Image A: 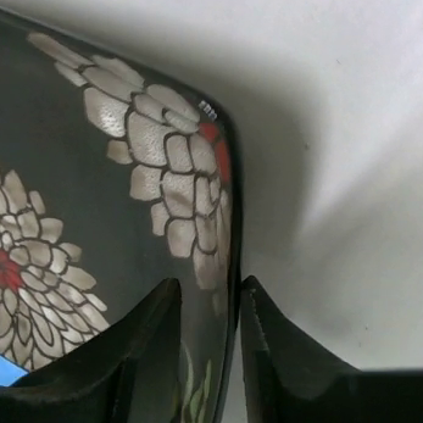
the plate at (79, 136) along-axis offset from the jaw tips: 43 mm.
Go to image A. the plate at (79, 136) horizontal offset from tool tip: Left by 43 mm.
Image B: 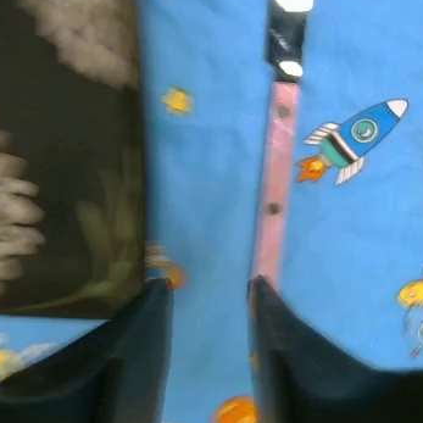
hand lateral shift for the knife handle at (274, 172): Right by 29 mm.
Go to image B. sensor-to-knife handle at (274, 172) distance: 233 mm.
